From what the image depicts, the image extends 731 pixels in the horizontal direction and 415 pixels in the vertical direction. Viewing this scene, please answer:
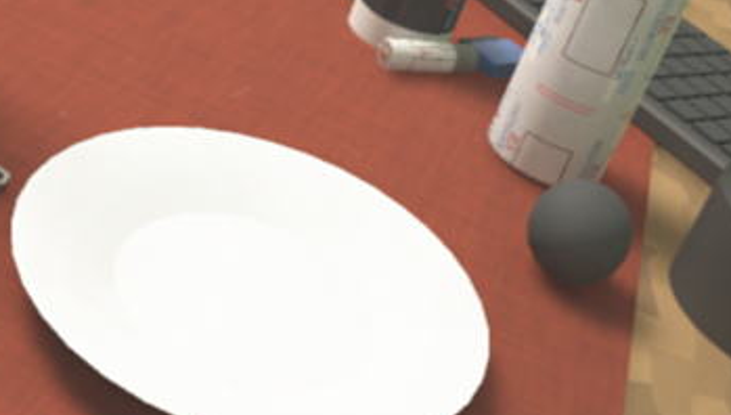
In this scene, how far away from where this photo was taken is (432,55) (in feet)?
2.003

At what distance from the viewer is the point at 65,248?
0.399 meters

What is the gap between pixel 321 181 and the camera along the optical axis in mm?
477

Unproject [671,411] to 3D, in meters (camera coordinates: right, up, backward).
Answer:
(0.106, -0.071, -0.463)

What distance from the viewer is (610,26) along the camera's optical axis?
1.702ft

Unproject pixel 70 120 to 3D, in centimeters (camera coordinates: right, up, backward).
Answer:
(-11.0, 3.2, -48.0)

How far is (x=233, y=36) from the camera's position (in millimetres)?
583

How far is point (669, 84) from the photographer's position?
66.4 centimetres

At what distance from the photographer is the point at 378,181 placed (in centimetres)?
52.0

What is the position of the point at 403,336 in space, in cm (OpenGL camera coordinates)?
(1.2, -4.2, -42.7)

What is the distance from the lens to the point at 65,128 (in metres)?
0.475

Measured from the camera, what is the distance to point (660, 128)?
0.636m
